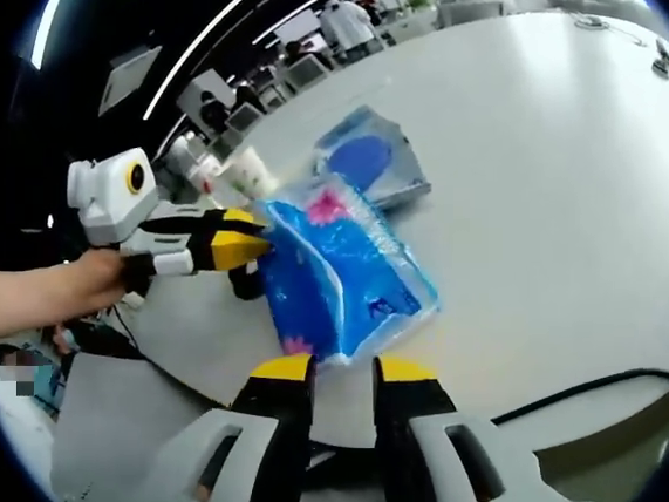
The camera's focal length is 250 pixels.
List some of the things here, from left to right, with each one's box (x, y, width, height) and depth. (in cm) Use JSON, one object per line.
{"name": "white paper cup", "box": [219, 145, 60, 54], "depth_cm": 34.5}
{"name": "computer monitor", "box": [226, 103, 36, 31], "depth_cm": 270.7}
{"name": "computer monitor", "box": [251, 66, 24, 24], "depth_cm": 320.6}
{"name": "office chair", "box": [259, 86, 27, 23], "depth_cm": 323.8}
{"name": "computer monitor", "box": [286, 54, 42, 39], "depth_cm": 218.2}

